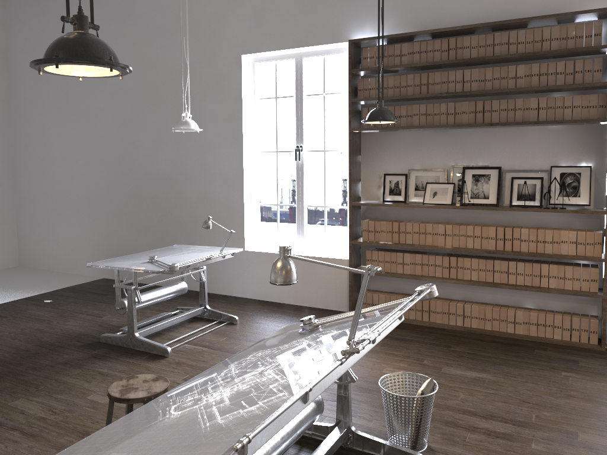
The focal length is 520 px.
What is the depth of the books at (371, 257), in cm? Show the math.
Endpoints: (375, 249), (375, 266)
True span ≈ 18.6 cm
Span in the image = 266 − 249 = 17 px
Depth = focal length × true span ÷ span in the image = 520 × 18.6 ÷ 17 = 568.9 cm
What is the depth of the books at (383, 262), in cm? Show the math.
Endpoints: (384, 251), (384, 271)
True span ≈ 22.9 cm
Span in the image = 271 − 251 = 20 px
Depth = focal length × true span ÷ span in the image = 520 × 22.9 ÷ 20 = 595.4 cm
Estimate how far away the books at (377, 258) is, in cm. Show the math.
Endpoints: (376, 250), (376, 266)
True span ≈ 17.7 cm
Span in the image = 266 − 250 = 16 px
Depth = focal length × true span ÷ span in the image = 520 × 17.7 ÷ 16 = 575.2 cm
